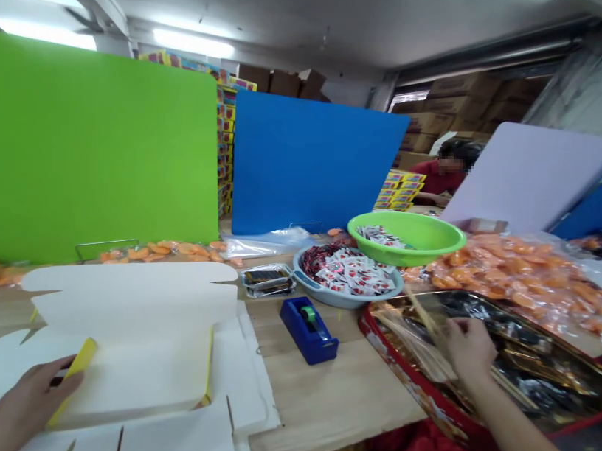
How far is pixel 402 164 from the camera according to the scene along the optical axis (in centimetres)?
355.2

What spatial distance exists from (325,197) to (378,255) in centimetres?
38.0

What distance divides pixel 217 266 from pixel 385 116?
0.856 m

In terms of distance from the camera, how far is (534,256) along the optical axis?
2.712 feet

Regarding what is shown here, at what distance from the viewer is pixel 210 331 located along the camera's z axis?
1.239 feet

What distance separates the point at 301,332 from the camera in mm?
441

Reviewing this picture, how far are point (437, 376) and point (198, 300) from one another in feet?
1.517

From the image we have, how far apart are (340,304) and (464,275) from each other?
426 millimetres

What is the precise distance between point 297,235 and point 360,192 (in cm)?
34.4

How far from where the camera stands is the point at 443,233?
0.741 m

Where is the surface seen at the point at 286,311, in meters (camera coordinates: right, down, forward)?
(-0.033, 0.252, 0.495)

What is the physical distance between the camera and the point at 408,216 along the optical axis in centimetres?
79.7

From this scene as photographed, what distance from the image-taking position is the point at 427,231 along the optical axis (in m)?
0.775

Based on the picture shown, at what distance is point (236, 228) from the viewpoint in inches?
34.18

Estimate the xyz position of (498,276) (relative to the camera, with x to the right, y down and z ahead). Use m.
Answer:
(0.580, 0.203, 0.739)

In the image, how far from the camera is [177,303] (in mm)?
355

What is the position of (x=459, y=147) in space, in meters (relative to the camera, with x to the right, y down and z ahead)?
(1.121, -0.733, 1.841)

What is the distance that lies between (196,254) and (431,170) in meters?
2.046
